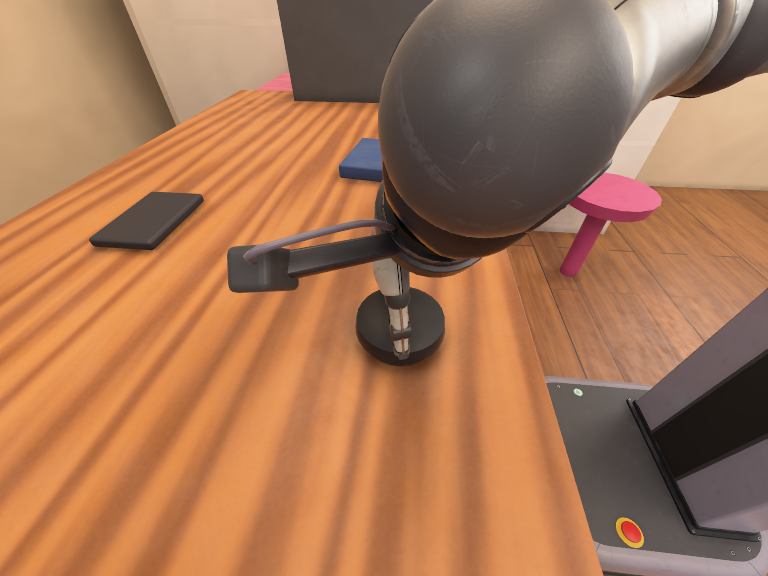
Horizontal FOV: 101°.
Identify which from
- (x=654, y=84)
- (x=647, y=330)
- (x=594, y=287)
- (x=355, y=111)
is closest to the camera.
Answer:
(x=654, y=84)

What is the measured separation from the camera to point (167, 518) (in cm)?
21.3

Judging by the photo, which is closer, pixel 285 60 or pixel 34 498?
pixel 34 498

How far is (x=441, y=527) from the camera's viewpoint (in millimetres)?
209

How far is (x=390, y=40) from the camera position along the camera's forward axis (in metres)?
0.857

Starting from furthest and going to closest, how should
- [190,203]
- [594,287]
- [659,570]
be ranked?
[594,287]
[659,570]
[190,203]

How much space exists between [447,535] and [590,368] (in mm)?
1202

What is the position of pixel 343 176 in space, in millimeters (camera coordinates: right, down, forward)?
(-75, -206, 584)

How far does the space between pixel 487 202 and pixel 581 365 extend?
4.379 ft

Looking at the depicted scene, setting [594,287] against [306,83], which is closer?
[306,83]

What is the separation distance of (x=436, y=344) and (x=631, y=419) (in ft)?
2.594

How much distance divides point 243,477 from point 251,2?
166.6 cm

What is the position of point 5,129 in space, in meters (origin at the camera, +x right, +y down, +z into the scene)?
(-1.401, -0.587, 1.170)

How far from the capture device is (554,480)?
22.9 cm

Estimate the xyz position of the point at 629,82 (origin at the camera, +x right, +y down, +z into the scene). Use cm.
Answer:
(5.7, -4.7, 7.3)

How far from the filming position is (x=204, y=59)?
138.8 cm

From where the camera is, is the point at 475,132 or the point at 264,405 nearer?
the point at 475,132

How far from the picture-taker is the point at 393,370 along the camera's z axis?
0.295 m

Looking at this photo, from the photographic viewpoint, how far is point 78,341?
0.320 metres

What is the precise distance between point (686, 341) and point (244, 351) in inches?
64.38

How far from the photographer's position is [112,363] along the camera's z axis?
30.1 cm

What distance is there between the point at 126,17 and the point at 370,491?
2.443 meters

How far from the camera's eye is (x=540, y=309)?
137.3cm
